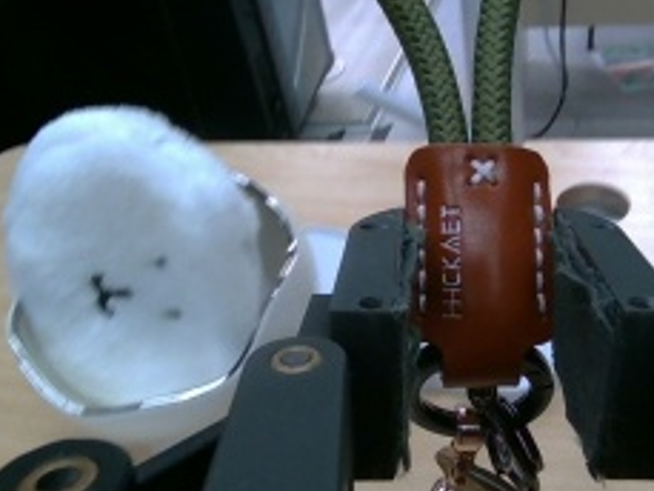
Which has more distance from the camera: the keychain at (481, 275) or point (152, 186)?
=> point (152, 186)
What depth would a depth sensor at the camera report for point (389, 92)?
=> 2016 mm
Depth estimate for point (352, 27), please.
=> 2541 mm
